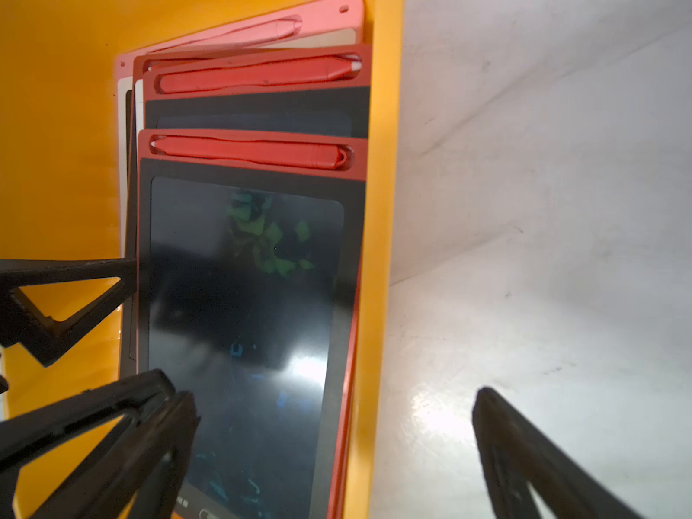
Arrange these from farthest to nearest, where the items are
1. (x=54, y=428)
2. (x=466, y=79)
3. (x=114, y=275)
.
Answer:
(x=114, y=275), (x=466, y=79), (x=54, y=428)

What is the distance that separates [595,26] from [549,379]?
5.37 inches

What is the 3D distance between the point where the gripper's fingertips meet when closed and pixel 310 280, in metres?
0.049

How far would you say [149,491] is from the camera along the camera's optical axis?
3.09 inches

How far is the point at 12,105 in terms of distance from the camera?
0.158 meters

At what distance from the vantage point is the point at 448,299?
0.480 ft

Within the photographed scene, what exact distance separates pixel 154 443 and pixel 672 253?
0.184m

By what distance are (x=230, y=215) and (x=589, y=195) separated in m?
0.155

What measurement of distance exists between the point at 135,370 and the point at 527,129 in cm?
24.3

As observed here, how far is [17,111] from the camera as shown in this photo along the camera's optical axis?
0.528 ft

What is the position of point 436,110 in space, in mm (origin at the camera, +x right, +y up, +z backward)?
(43, 67, -139)

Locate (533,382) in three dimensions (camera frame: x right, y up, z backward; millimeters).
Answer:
(84, -51, -138)

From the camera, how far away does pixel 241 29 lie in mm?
150

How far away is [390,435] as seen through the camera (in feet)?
0.541

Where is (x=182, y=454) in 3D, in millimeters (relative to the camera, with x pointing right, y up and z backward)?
(-50, -56, -88)

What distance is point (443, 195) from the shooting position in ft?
0.465

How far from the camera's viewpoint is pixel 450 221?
0.142 meters

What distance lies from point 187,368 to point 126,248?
8.6 centimetres

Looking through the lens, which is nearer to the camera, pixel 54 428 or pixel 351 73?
pixel 54 428

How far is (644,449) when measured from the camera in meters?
0.127

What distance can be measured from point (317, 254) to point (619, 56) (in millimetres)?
137

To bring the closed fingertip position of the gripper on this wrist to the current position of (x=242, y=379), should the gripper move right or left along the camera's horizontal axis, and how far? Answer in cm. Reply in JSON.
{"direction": "left", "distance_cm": 4.7}

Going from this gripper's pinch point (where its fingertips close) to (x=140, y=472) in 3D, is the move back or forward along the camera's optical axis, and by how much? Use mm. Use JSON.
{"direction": "back", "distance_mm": 28}

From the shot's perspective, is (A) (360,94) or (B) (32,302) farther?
(B) (32,302)

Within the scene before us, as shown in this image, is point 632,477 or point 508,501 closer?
point 508,501

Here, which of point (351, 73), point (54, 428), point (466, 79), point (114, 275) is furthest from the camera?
point (114, 275)

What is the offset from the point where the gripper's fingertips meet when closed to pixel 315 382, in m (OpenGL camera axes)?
(-0.009, -0.002, -0.031)
